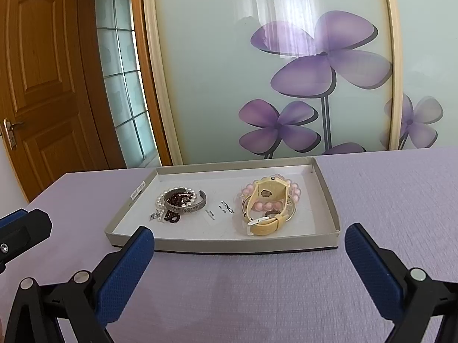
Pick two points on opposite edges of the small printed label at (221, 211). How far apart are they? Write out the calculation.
Actual size ≈ 4.4 cm
Edges: (204, 217), (233, 208)
Apparent size = √((233 - 204)² + (217 - 208)²) = 30 px
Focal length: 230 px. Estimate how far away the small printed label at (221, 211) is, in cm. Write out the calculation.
Distance = focal length × actual size / apparent size = 230 × 4.4 / 30 = 33.7 cm
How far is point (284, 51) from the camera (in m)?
0.66
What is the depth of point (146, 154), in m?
2.51
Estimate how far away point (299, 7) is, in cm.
59.4
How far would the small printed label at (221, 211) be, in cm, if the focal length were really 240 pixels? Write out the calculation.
Distance = focal length × actual size / apparent size = 240 × 4.4 / 30 = 35.2 cm
